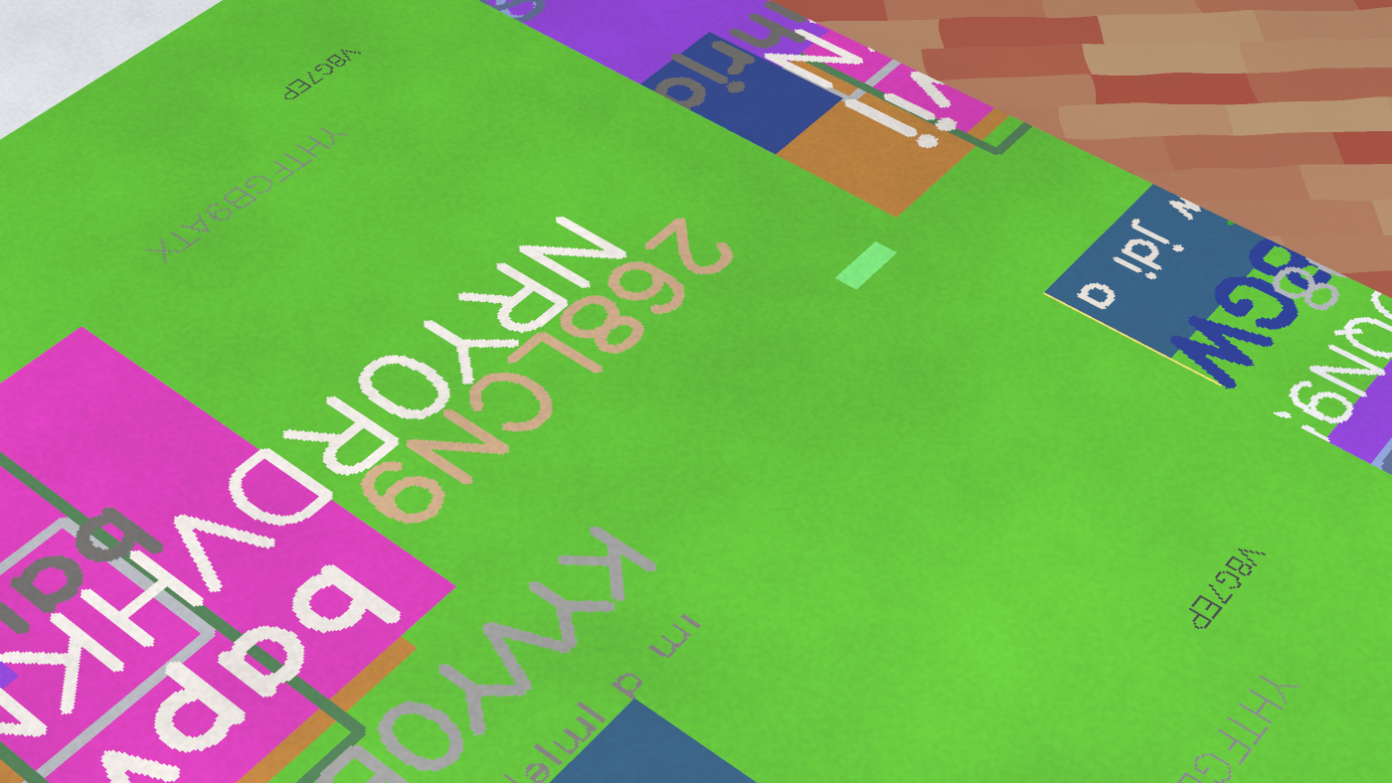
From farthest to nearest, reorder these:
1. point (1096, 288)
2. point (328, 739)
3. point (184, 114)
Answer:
point (184, 114) > point (1096, 288) > point (328, 739)

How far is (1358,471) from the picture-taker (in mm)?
262

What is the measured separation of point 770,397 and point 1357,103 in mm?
140

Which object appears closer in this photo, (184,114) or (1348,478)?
(1348,478)

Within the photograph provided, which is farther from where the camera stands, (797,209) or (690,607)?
(797,209)

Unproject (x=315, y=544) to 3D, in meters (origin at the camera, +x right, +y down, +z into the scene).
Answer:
(-0.046, 0.019, 0.256)

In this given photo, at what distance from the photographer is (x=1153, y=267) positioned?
287mm

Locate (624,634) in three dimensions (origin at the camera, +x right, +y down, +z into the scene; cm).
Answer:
(-0.8, 2.9, 24.6)

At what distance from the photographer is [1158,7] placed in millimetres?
373

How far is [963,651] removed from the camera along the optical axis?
24.4 cm

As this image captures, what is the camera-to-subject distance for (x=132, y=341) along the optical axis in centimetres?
28.0

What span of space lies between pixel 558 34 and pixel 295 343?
2.90 inches

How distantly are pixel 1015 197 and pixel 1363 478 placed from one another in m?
0.065

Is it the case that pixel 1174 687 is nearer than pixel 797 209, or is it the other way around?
pixel 1174 687

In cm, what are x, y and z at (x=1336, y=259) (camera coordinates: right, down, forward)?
(10.0, -2.1, 32.8)

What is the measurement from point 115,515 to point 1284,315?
0.154 metres

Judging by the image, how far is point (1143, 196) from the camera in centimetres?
29.7

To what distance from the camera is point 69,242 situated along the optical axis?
0.962 ft

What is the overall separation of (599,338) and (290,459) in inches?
1.72

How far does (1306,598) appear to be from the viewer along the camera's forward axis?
0.815 feet

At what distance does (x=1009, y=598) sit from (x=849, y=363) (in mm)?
42

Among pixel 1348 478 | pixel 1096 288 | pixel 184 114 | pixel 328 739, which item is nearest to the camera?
pixel 328 739

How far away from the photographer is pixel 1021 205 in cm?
29.6
